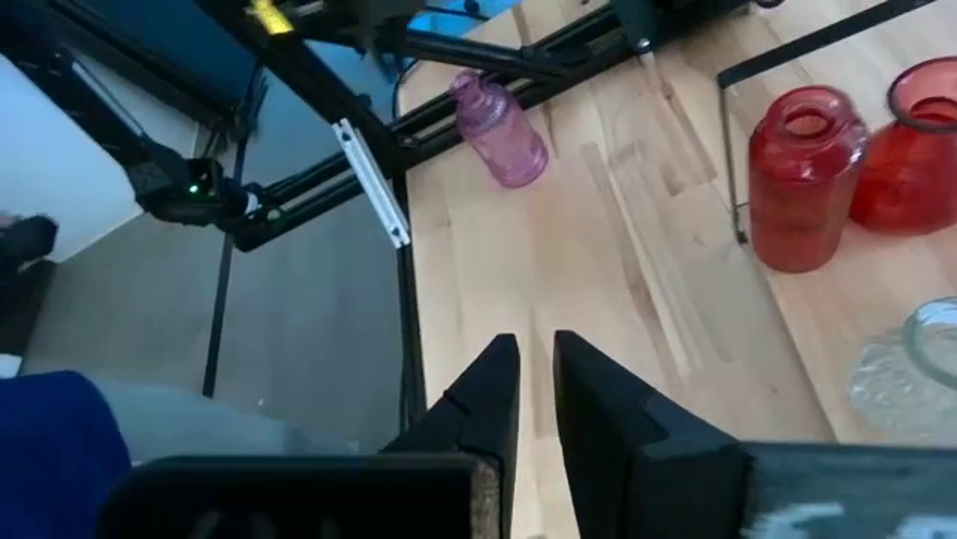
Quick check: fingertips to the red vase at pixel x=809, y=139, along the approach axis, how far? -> 13.8 centimeters
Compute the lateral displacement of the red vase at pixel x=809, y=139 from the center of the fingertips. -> 14.1 centimeters right
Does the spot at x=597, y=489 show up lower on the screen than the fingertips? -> yes
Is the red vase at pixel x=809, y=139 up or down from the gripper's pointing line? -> up
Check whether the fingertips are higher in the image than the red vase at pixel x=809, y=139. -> no
